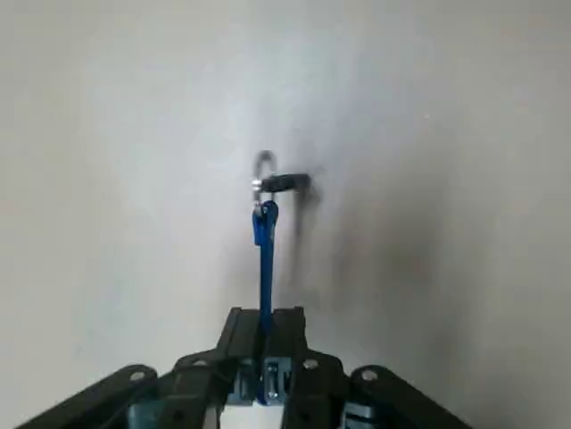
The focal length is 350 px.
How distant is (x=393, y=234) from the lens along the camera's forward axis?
0.231m

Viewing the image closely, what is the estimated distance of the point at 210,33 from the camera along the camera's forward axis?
0.218 metres

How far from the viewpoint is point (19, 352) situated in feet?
0.864

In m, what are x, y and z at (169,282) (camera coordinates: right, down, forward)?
(-0.085, 0.046, 0.247)

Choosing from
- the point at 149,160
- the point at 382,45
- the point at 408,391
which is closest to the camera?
the point at 408,391

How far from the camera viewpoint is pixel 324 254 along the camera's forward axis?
0.236 metres

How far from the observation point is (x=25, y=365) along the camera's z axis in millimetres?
265

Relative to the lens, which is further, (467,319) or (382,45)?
(467,319)

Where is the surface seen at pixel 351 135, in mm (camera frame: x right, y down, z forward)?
(41, -53, 223)

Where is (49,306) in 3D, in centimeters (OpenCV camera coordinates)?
(-17.8, 6.6, 25.6)

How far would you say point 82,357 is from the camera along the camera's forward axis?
0.855 feet

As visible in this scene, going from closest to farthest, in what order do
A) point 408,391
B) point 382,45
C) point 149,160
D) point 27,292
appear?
point 408,391 → point 382,45 → point 149,160 → point 27,292

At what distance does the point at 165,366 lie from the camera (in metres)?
0.256

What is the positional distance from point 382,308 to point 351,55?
168 millimetres

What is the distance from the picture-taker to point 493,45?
0.686 ft

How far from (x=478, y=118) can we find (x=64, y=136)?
0.900ft

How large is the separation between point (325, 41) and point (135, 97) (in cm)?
12.9

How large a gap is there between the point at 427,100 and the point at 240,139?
122 millimetres

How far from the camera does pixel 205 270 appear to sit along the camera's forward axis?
0.798ft

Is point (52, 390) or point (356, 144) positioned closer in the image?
point (356, 144)

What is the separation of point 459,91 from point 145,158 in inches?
8.22

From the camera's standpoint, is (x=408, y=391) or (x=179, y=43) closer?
(x=408, y=391)

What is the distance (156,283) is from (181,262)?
25 mm
